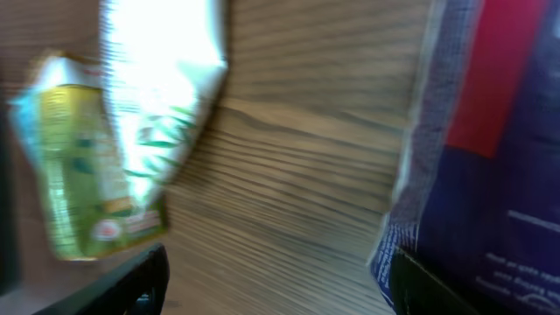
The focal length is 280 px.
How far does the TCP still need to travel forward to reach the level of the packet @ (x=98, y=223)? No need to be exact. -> Around 7 cm forward.
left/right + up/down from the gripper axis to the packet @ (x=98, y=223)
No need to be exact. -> Shift 11 cm left and 4 cm down.
